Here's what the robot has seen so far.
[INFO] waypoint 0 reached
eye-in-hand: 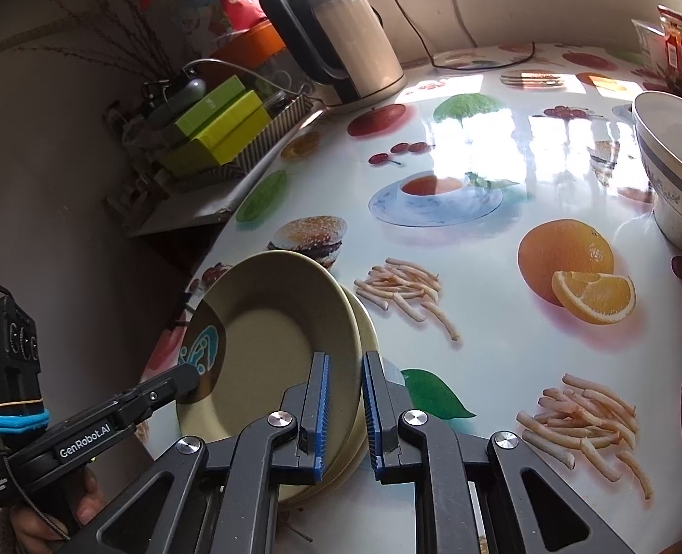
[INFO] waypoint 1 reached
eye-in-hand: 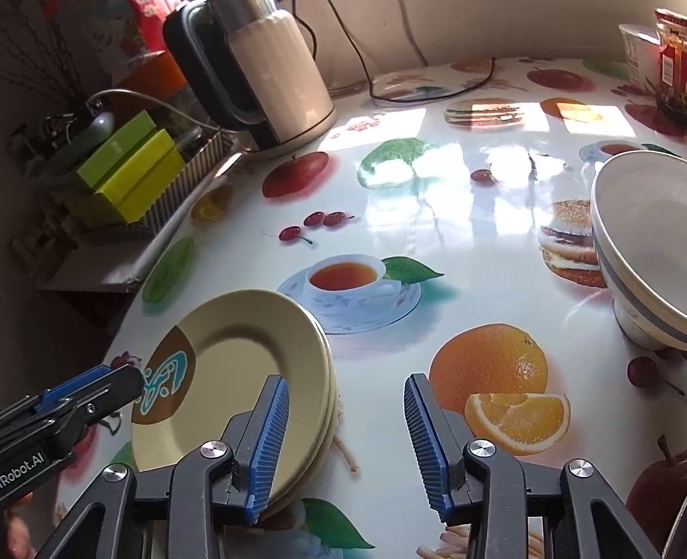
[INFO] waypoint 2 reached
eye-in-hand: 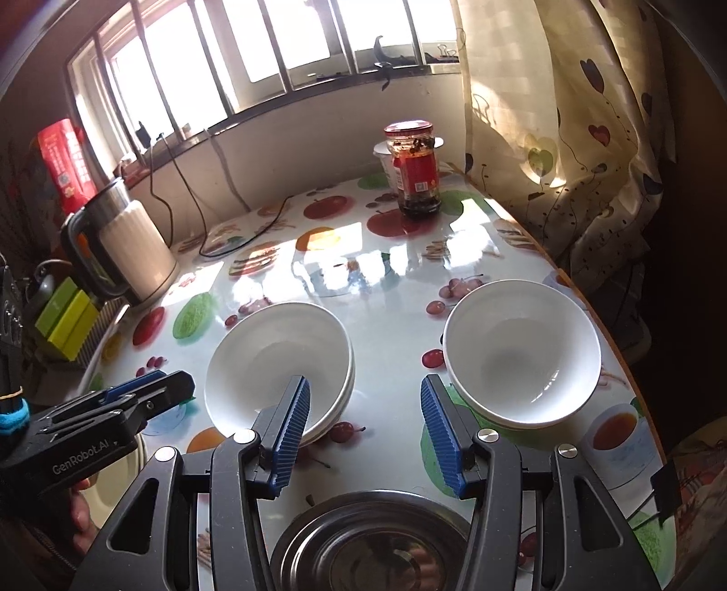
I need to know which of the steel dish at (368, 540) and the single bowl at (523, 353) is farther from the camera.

The single bowl is further.

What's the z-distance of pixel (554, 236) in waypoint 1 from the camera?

It's roughly 0.199 m from the lens.

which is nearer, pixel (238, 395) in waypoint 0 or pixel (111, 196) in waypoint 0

Pretty sure it's pixel (238, 395) in waypoint 0.

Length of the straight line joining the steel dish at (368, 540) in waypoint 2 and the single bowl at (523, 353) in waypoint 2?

They're about 0.175 m apart.

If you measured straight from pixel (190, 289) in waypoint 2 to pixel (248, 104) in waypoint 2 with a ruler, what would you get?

Best guess: 0.432 m.

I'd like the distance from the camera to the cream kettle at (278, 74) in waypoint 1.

0.349 m.

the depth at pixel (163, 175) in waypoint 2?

Estimated at 0.499 m.

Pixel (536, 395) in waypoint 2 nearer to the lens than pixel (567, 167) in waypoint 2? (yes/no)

yes

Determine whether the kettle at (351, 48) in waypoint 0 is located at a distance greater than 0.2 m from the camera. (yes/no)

yes

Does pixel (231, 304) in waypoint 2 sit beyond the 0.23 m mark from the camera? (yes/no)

yes

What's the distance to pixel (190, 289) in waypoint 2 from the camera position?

Approximately 0.407 m.

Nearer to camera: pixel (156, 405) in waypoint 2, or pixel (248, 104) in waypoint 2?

Pixel (156, 405) in waypoint 2 is closer to the camera.

